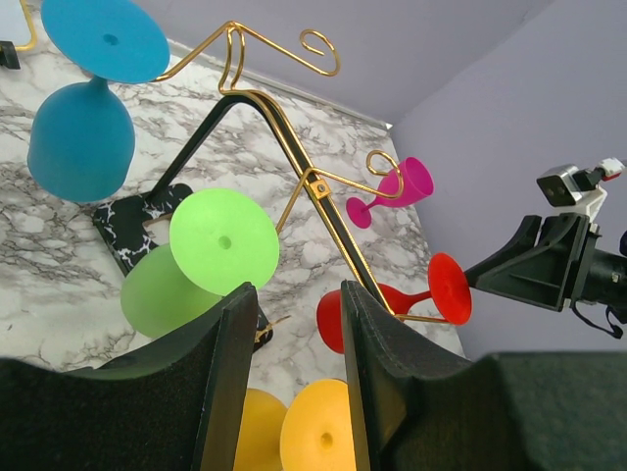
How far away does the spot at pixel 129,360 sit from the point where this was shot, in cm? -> 7.5 centimetres, roughly.
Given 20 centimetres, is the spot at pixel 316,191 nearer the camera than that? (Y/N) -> N
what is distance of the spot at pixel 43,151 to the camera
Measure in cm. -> I'd estimate 30.7 centimetres.
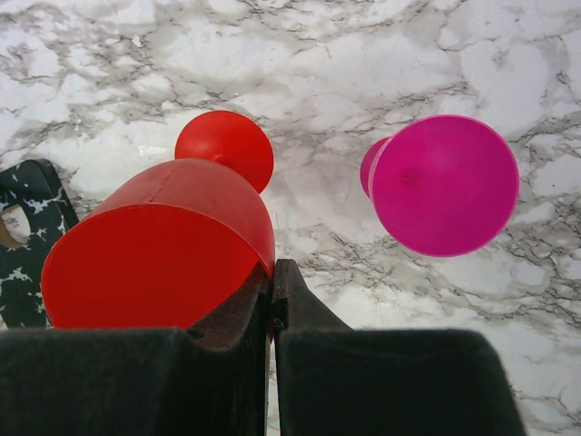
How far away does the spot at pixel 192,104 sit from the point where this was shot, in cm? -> 37.9 centimetres, roughly.
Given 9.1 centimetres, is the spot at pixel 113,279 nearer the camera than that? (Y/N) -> N
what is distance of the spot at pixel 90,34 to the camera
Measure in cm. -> I'd estimate 37.8 centimetres.
